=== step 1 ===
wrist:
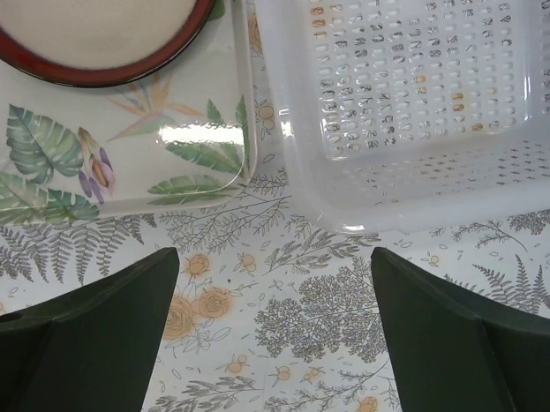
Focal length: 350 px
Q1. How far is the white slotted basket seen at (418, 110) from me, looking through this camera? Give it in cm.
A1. 30.8 cm.

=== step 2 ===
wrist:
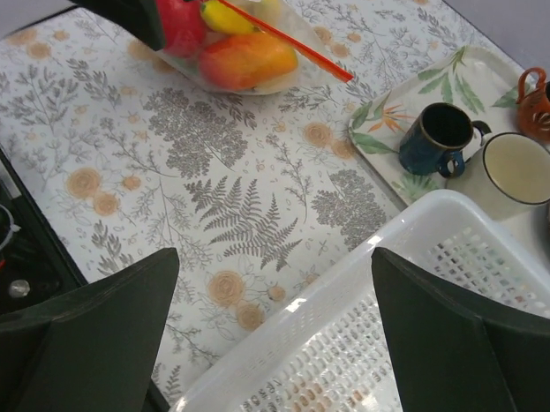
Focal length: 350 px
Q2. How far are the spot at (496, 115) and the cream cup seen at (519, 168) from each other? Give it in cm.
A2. 16.2 cm.

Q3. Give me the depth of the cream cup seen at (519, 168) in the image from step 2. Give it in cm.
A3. 39.0 cm.

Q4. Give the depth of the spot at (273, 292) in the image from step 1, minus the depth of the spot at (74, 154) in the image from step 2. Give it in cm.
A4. -11.2 cm.

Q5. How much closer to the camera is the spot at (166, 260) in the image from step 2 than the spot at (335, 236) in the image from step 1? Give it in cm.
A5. 18.2 cm.

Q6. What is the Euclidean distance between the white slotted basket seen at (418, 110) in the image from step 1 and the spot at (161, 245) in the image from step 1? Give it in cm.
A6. 25.8 cm.

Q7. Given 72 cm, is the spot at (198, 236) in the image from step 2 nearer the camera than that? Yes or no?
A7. Yes.

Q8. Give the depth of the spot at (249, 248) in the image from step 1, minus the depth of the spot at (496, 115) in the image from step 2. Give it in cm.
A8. -20.2 cm.

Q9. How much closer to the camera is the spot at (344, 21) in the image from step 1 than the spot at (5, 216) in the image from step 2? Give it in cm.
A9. 8.3 cm.

